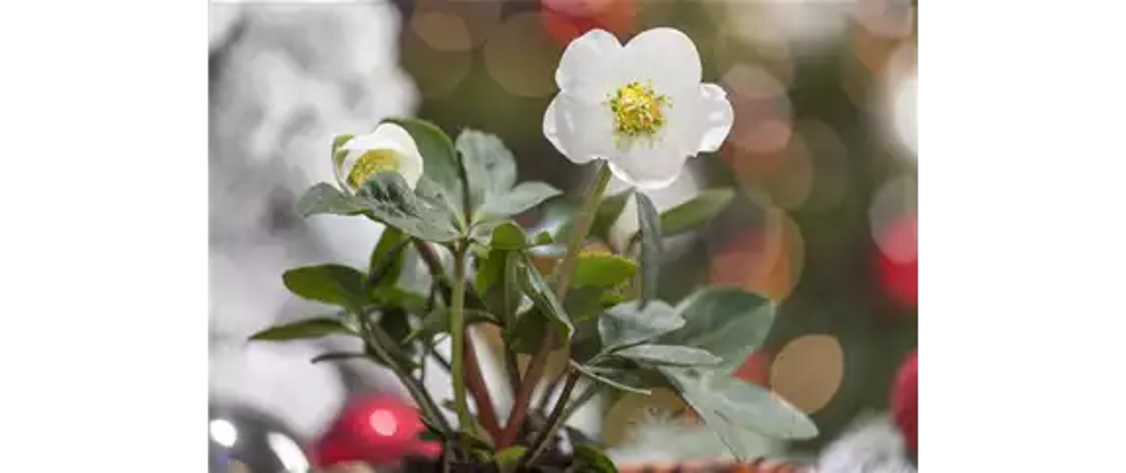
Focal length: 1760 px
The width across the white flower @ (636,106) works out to 2.6 inches.
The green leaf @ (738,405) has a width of 1.0 inches.
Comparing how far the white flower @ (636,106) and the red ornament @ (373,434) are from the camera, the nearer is the white flower.
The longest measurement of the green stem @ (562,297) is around 4.6 inches.
